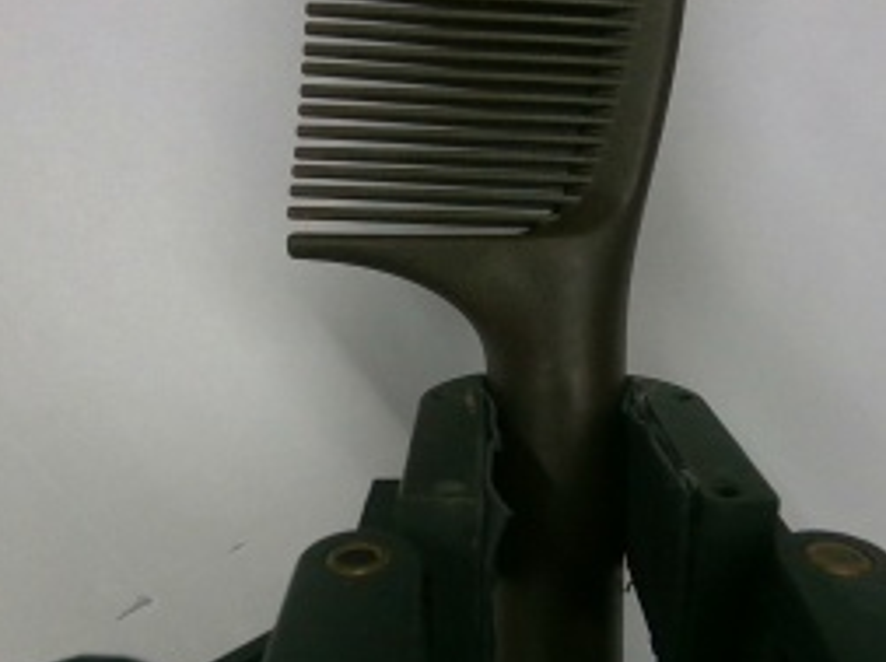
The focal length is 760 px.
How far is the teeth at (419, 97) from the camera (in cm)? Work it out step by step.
True size ≈ 3.7 cm
Edges: (303, 93), (611, 105)
Size in pixels = √((611 − 303)² + (105 − 93)²) = 308 px
Depth = focal length × true size / size in pixels = 760 × 3.7 / 308 = 9.1 cm
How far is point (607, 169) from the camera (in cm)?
9.0
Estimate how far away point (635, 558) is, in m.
0.090
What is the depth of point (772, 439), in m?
0.140
